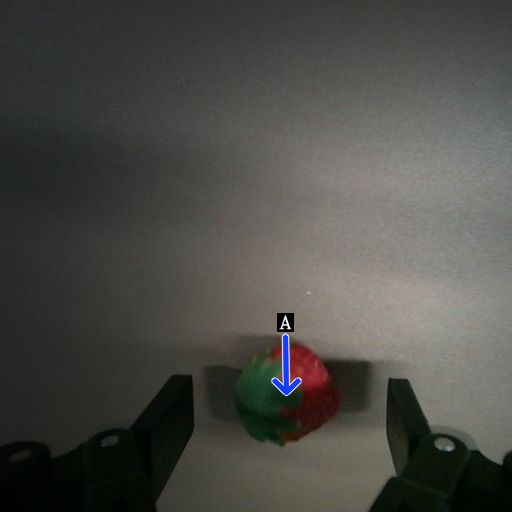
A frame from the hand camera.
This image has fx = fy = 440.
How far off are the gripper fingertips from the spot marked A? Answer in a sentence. The distance separating the spot marked A from the fingertips is 3.0 centimeters.
